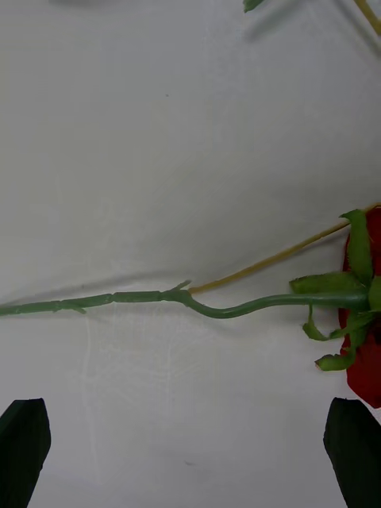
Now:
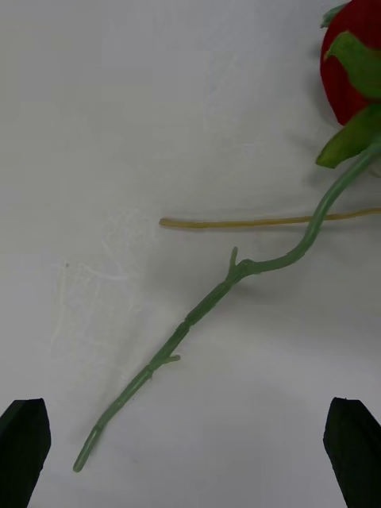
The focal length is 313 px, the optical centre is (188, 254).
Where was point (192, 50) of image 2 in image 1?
[138, 68]
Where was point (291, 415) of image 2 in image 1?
[329, 384]
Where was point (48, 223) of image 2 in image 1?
[56, 255]
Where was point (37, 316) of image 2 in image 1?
[66, 342]
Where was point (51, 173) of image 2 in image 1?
[48, 210]
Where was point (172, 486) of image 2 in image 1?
[232, 485]
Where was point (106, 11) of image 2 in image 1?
[59, 60]
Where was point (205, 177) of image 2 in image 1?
[180, 174]
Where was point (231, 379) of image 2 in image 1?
[258, 361]
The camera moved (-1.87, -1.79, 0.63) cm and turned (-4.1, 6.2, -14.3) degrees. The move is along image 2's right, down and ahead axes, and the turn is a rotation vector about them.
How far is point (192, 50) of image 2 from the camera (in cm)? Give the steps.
Match in image 1: (138, 68)
Lens distortion: small
Without the rotation = (138, 68) rotated by (4.1, -6.2, 14.3) degrees = (154, 22)
Disparity in x = 154 - 192 = -38 px
Pixels from centre = 154 - 188 = -34 px
Depth = (focal length * move right - pixels from centre * move ahead) / disparity = (313 * (-1.87) - (-34) * 0.63) / (-38) = (-585.31 - (-21.42)) / (-38) = -563.89 / (-38) = 14.8 cm
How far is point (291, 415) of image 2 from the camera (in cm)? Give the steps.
Match in image 1: (329, 384)
Lens distortion: small
Without the rotation = (329, 384) rotated by (4.1, -6.2, 14.3) degrees = (256, 379)
Disparity in y = 379 - 415 = -36 px
Pixels from centre = 379 - 254 = 125 px
Depth = (focal length * move down - pixels from centre * move ahead) / disparity = (313 * (-1.79) - 125 * 0.63) / (-36) = (-560.27 - 78.75) / (-36) = -639.02 / (-36) = 17.8 cm
